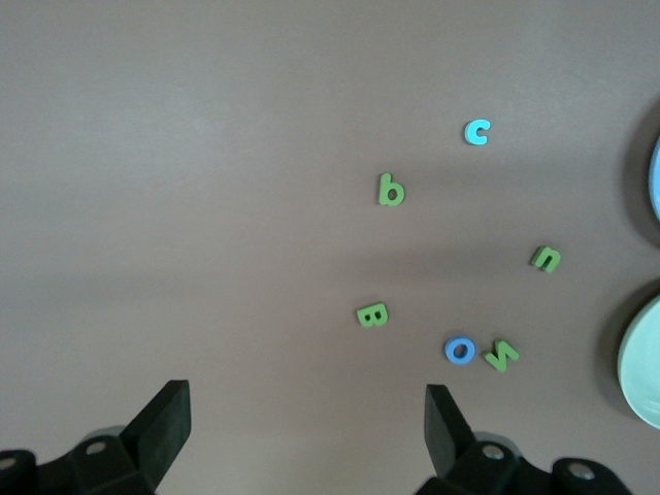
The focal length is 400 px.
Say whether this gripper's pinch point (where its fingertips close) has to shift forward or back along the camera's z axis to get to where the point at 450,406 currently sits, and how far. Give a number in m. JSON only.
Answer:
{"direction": "back", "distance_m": 0.034}

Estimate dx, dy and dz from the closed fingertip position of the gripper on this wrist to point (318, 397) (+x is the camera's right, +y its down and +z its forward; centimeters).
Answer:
(-0.8, 11.3, 31.7)

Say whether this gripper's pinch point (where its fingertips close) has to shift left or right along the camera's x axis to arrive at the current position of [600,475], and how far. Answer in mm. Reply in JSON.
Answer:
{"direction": "right", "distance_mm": 73}

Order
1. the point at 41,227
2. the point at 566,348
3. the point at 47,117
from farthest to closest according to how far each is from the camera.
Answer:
the point at 566,348 → the point at 41,227 → the point at 47,117

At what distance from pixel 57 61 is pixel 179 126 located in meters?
0.13

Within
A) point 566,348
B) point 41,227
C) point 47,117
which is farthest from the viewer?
point 566,348

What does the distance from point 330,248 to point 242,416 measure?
236 millimetres

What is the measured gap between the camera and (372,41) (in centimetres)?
38.7

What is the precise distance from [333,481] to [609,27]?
59.5cm

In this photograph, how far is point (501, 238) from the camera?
43.9cm

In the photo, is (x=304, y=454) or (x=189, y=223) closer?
(x=189, y=223)

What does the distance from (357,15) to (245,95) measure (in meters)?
0.13

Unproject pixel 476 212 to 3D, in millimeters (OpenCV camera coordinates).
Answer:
(155, -42, 432)

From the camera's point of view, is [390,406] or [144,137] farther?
[390,406]

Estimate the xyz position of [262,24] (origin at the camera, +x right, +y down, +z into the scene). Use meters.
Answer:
(-0.068, -0.219, 0.381)

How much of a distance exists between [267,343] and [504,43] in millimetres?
403

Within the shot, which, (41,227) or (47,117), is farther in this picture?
(41,227)

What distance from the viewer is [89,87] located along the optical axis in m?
0.39

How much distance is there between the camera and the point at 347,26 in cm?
38.3

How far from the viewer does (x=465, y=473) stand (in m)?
0.10

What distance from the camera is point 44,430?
19.02 inches

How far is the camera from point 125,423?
0.48 metres

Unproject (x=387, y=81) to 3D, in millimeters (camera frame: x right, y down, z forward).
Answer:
(54, -169, 397)

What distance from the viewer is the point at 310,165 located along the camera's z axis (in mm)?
415

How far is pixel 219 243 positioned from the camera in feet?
1.42

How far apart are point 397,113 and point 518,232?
7.29 inches

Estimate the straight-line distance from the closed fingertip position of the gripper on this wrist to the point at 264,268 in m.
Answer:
0.29
